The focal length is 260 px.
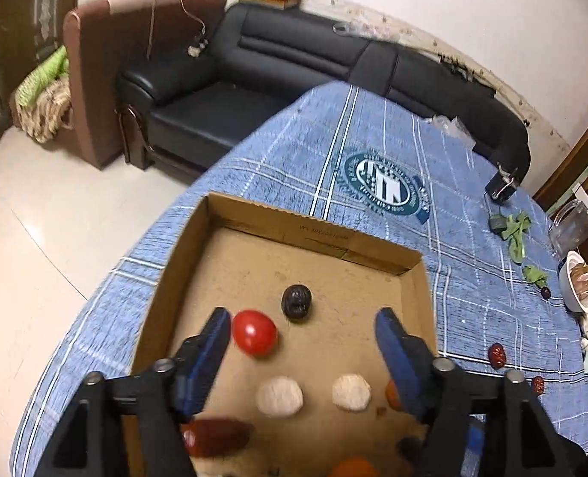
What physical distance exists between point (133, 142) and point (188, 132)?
465 mm

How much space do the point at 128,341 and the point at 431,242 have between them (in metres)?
0.338

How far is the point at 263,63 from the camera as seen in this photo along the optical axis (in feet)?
3.638

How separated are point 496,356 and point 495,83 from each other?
1503 millimetres

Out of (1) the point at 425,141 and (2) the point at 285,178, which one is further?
(1) the point at 425,141

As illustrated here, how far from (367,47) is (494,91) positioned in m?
0.739

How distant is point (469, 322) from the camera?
245 mm

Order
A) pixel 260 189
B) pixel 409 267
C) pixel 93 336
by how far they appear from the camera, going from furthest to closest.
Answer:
pixel 260 189 > pixel 409 267 > pixel 93 336

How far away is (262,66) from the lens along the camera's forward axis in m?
1.112

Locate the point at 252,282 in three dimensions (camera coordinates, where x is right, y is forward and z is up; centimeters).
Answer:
(-3.3, 20.7, -3.5)

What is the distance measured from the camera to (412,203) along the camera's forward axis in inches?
13.39

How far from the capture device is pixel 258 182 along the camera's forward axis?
0.277 m

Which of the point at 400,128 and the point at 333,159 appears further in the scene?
the point at 400,128

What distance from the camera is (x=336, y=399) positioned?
159 mm

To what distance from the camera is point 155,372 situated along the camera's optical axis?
0.067 meters

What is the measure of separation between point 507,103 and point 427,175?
1280mm

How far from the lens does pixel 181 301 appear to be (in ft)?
0.596

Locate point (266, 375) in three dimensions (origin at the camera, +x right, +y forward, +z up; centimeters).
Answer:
(-2.0, 16.8, -9.7)

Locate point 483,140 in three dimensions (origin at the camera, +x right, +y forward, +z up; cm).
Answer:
(95.0, 100.5, 50.2)

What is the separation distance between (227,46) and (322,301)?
1460 mm

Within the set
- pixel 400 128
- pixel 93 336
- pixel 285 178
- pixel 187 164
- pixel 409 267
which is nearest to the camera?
pixel 93 336

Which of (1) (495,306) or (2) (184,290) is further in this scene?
(1) (495,306)

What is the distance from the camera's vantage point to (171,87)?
95.8 centimetres
